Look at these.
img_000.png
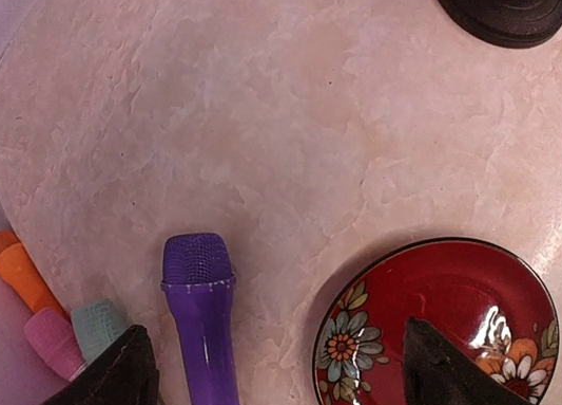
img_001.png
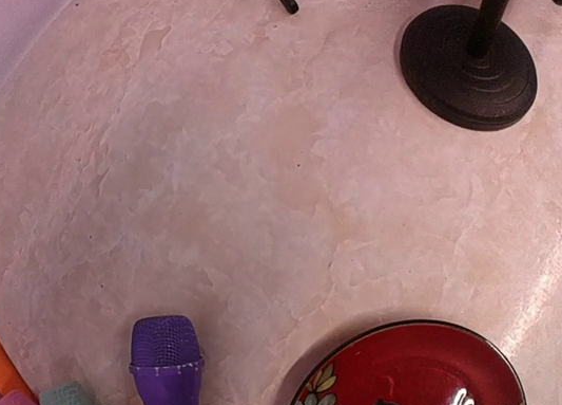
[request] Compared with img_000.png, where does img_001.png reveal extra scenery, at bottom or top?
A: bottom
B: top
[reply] B
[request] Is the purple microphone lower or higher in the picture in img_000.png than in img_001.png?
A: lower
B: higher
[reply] B
